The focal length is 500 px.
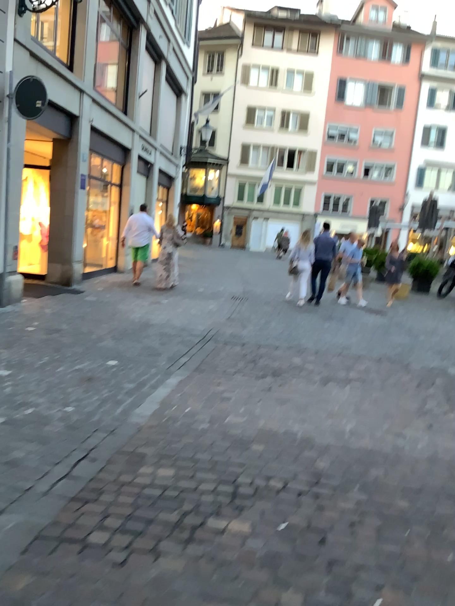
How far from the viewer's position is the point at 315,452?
3.23 metres

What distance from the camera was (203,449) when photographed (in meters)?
3.12

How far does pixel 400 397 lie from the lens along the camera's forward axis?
469 centimetres

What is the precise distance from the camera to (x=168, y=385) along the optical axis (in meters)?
4.38

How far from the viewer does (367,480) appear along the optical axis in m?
2.90

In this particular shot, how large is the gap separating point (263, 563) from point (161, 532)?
468 mm

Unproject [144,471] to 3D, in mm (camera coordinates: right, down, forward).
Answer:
(-455, 970, 2787)

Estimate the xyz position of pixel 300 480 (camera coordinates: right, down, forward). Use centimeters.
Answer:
(42, 103, 281)

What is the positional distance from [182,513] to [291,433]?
133 cm

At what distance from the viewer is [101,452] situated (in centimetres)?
299

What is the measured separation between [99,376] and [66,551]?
2.44 metres

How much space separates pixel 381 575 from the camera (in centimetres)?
204

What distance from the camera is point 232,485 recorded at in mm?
2688

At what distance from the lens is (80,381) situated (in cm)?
422

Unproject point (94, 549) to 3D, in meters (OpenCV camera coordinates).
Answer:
(-0.54, 1.04, 2.06)

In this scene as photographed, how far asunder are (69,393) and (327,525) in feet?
7.57
